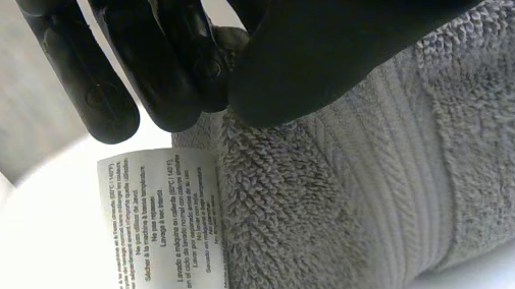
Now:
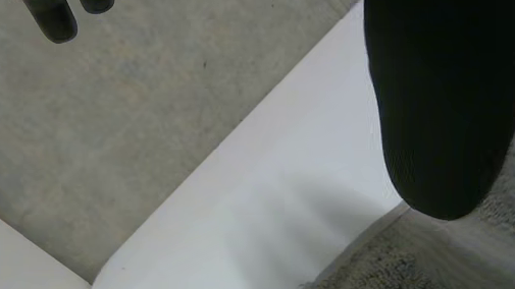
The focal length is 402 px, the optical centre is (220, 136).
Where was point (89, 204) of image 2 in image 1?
[27, 119]
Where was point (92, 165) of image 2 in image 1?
[37, 87]
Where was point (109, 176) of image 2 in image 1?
[50, 101]
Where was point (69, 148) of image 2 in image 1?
[20, 68]
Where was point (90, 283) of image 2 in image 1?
[12, 184]
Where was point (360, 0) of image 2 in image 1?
hidden
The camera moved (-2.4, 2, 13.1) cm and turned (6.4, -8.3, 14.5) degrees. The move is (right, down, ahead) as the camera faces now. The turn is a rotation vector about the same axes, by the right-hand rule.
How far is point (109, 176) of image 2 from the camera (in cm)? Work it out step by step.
Match in image 1: (50, 101)
Lens distortion: small
Corrected for the turn = (50, 101) rotated by (-6.4, 8.3, -14.5) degrees = (117, 181)
Shift in x = 117 - 109 = 8 px, too small to triangulate
Estimated depth ≈ 59.1 cm
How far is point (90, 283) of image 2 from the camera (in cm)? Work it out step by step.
Match in image 1: (12, 184)
Lens distortion: small
Corrected for the turn = (12, 184) rotated by (-6.4, 8.3, -14.5) degrees = (99, 268)
Shift in y = 268 - 283 = -15 px
Pixels from centre = 268 - 136 = 132 px
Depth = (focal length · move down - pixels from centre · move ahead) / shift = (402 · 2 - 132 · 13.1) / (-15) = (804 - 1729.2) / (-15) = -925.2 / (-15) = 61.7 cm
